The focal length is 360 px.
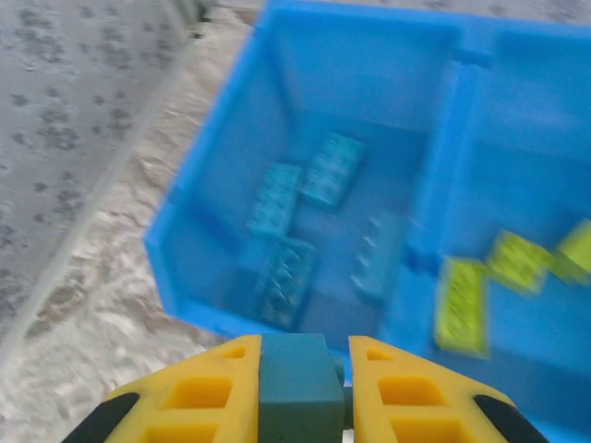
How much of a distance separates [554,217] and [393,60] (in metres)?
0.175

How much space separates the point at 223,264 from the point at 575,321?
10.16 inches

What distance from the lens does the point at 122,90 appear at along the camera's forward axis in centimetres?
43.3

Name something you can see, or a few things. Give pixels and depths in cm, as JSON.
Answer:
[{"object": "end bin", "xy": [214, 208], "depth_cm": 25.4}, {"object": "light blue brick", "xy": [295, 401], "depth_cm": 7.1}]

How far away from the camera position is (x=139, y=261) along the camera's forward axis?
0.329 m

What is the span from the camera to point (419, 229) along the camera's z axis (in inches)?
7.17

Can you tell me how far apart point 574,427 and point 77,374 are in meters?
0.366

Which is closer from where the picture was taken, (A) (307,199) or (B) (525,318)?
(B) (525,318)

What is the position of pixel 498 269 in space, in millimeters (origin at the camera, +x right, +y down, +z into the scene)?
(140, 33, 255)

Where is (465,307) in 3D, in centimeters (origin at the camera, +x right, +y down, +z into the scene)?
(11.7, 6.1, 25.5)

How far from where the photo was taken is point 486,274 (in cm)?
26.5

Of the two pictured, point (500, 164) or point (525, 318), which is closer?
point (525, 318)

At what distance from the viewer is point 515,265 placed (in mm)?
253

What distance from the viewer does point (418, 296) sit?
6.69 inches

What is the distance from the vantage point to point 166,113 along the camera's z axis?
395mm

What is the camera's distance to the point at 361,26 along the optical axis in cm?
25.3

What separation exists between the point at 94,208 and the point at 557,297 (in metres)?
0.411

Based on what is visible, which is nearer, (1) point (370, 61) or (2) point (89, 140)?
(1) point (370, 61)
